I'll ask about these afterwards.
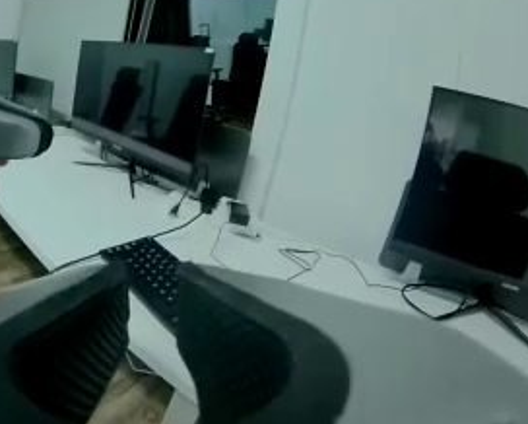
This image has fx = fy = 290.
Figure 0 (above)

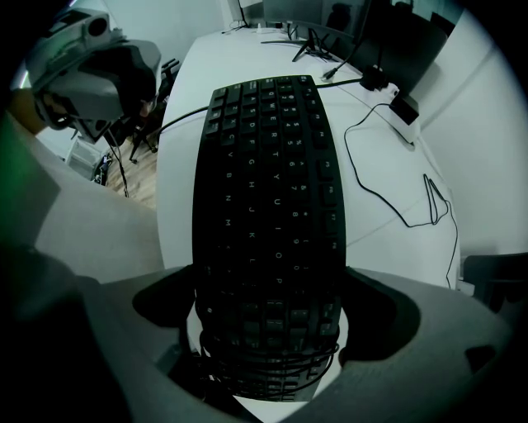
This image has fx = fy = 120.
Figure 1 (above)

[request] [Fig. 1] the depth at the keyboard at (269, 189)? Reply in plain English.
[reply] Along the camera's viewing axis, the keyboard at (269, 189) is 10.1 cm out.
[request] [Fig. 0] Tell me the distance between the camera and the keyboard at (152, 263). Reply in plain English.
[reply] In camera coordinates, the keyboard at (152, 263) has a depth of 53.2 cm.
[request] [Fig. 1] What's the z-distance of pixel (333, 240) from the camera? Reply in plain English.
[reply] Measured from the camera, pixel (333, 240) is 9.1 cm away.
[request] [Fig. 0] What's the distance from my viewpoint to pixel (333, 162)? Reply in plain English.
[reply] From the lens, pixel (333, 162) is about 93.5 cm away.
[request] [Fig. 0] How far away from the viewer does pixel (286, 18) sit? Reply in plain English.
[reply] From the lens, pixel (286, 18) is about 84.2 cm away.
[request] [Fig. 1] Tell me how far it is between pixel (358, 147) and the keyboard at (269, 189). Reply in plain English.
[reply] The keyboard at (269, 189) lies at a distance from pixel (358, 147) of about 16.7 cm.
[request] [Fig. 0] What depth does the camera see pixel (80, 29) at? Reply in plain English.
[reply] Pixel (80, 29) sits 130.1 cm from the camera.
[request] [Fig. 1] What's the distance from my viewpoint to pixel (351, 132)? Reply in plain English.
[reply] The camera is separated from pixel (351, 132) by 15.9 cm.
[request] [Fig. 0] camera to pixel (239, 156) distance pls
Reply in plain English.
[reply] Pixel (239, 156) has a depth from the camera of 90.5 cm.
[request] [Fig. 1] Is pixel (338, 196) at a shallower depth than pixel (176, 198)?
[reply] yes
